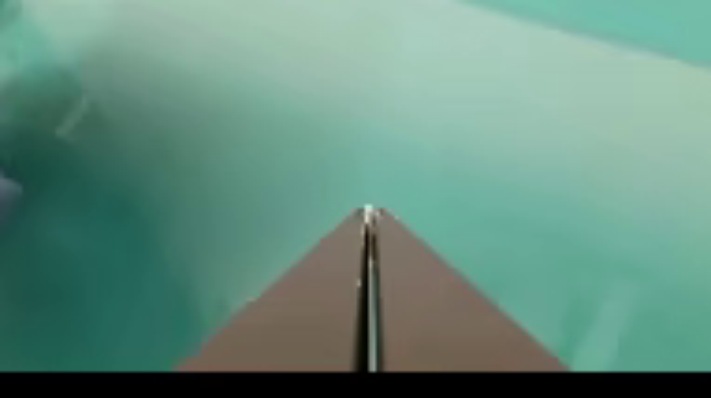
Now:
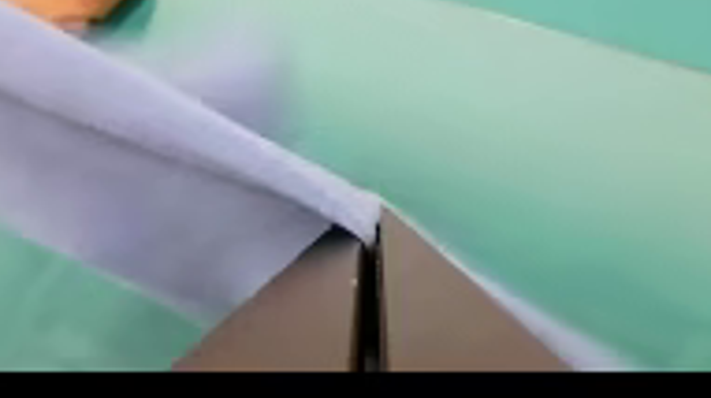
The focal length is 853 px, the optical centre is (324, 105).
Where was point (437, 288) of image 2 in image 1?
on the gripper
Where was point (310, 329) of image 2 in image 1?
on the gripper
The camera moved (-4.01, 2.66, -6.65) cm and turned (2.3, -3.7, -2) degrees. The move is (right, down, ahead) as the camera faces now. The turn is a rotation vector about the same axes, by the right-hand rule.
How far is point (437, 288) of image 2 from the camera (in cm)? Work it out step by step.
In image 1: it moves with the camera, so can't triangulate
Depth by eye: about 12.9 cm
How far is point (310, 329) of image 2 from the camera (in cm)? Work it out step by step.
In image 1: it moves with the camera, so can't triangulate
Depth by eye: about 11.4 cm
